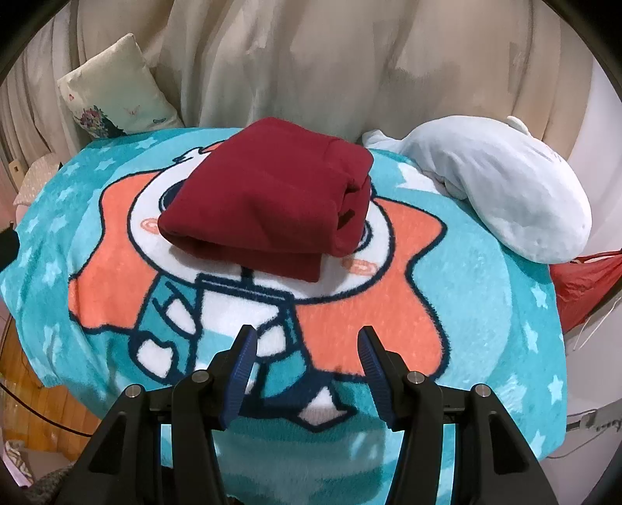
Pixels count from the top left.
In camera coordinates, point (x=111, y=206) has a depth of 25.8 centimetres.
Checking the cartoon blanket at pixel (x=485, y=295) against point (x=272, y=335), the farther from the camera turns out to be the cartoon blanket at pixel (x=485, y=295).
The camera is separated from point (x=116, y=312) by 17.7 centimetres.
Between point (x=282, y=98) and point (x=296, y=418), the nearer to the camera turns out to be point (x=296, y=418).
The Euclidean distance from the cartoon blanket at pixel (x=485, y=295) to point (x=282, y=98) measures 46.6 centimetres.
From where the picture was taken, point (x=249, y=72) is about 32.8 centimetres away.
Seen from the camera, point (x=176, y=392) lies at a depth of 6.5 centimetres.
